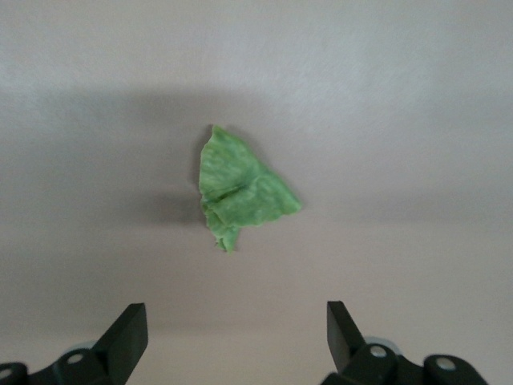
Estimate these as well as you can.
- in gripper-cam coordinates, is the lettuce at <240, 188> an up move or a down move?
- Up
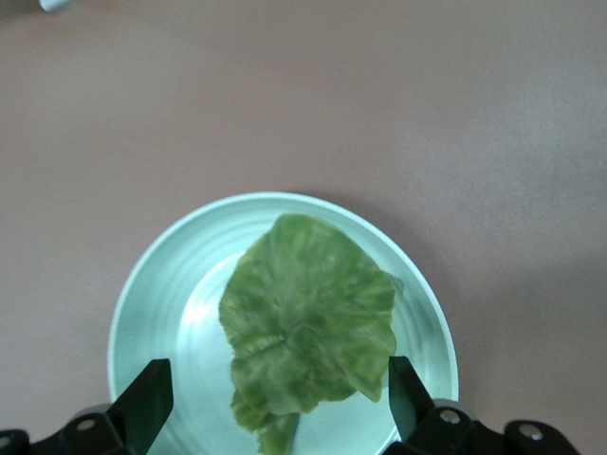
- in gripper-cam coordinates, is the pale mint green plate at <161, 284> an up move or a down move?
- Up
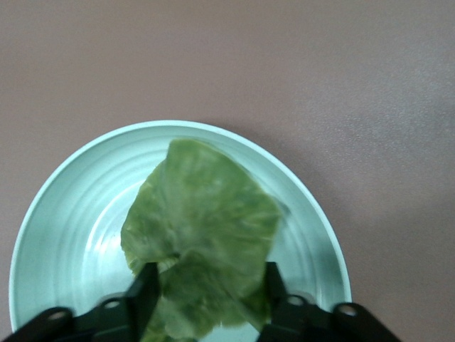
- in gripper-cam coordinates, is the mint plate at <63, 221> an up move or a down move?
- Up
